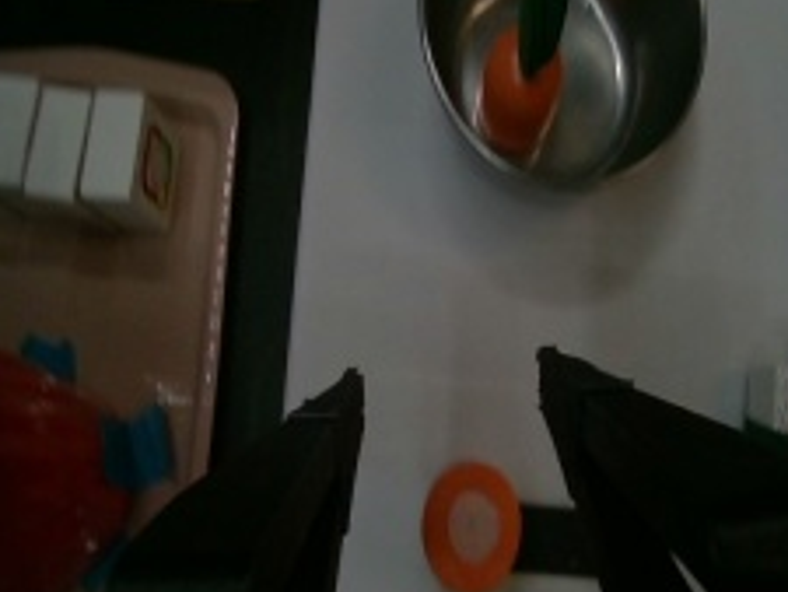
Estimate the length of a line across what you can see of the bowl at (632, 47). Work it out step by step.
Real span ≈ 12.0 cm
Opposite edges: (422, 15), (702, 15)
Span in pixels = 702 − 422 = 280 px
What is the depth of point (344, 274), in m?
0.263
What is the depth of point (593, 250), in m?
0.265
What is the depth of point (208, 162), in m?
0.268
